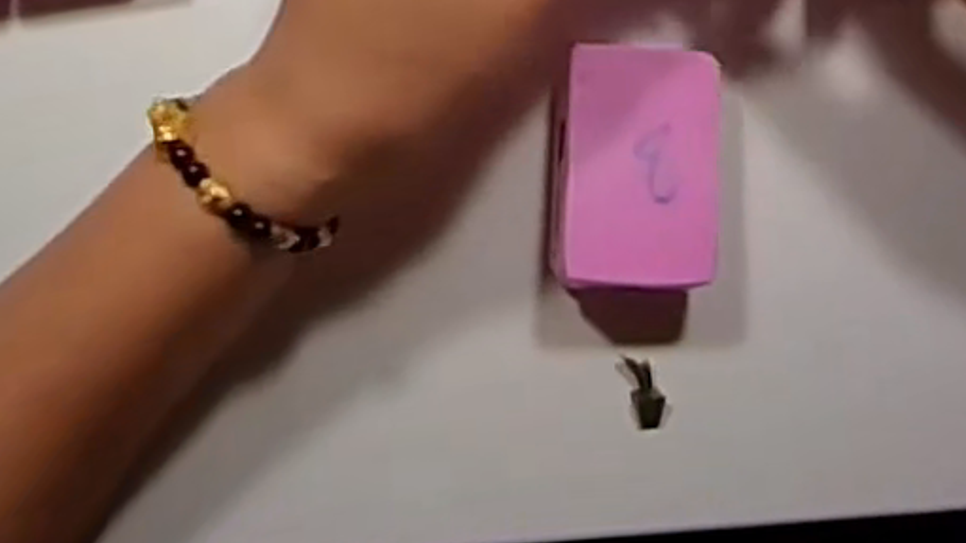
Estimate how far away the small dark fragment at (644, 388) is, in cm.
35.7
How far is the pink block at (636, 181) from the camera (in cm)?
33.8
